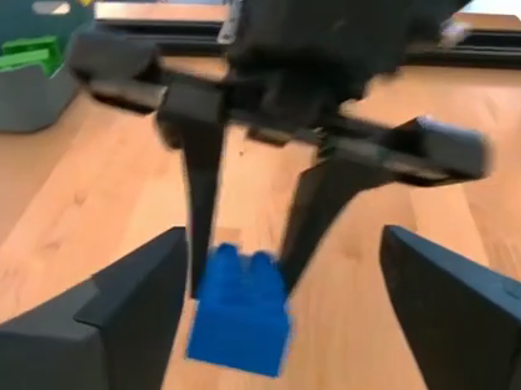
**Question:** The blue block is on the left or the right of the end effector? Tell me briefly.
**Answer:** Looks like left.

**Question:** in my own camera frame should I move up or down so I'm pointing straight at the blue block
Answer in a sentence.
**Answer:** Go down.

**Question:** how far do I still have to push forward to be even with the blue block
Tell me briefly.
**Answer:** Approx. 0.8 centimeters.

